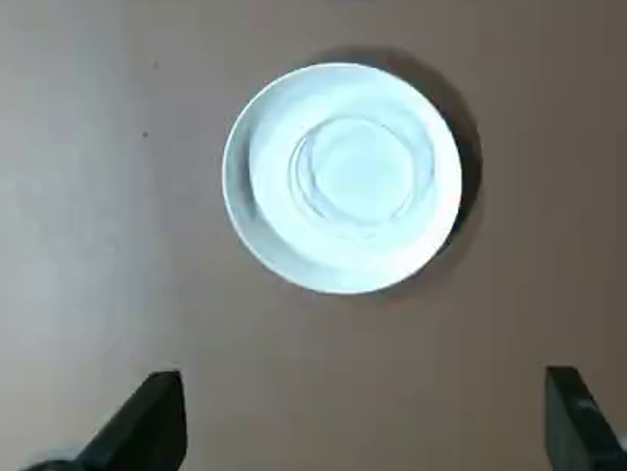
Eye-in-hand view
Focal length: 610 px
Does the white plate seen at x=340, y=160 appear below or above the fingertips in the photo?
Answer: Above
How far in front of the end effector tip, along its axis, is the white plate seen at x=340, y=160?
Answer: 0.331 meters
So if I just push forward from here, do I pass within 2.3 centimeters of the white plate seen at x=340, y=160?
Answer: Nope
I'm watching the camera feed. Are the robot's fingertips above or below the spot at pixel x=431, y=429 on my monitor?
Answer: Above
